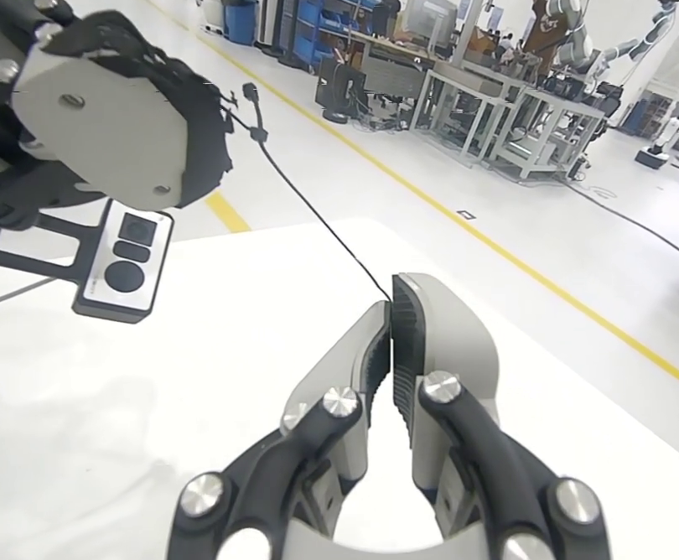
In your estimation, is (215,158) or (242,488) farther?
(215,158)

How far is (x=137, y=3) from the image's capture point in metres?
4.761

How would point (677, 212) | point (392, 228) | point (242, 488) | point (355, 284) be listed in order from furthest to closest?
point (677, 212)
point (392, 228)
point (355, 284)
point (242, 488)

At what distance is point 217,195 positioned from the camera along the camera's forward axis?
6.732 ft

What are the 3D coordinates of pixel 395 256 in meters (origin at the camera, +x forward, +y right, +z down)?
(0.633, 0.100, -0.037)

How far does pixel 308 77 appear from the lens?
15.269ft

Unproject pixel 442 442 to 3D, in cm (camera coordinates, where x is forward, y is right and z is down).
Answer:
(7.8, 2.3, 3.6)

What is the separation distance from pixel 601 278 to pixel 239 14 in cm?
494.5

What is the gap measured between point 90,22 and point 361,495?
331 millimetres

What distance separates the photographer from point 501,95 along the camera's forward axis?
11.471 ft

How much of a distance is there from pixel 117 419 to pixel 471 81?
4.102 m

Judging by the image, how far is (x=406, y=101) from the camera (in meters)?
4.202

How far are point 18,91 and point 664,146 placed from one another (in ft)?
23.929

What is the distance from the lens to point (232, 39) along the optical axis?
16.175 ft

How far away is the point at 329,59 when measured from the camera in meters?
3.712

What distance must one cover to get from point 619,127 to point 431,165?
14.339ft

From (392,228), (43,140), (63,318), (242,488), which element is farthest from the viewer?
(392,228)

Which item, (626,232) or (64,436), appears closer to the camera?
(64,436)

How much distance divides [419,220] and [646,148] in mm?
5182

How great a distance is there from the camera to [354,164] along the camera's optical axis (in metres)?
2.888

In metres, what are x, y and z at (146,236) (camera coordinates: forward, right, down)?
(0.235, -0.109, -0.024)

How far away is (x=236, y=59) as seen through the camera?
444.8 cm

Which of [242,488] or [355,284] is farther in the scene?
[355,284]
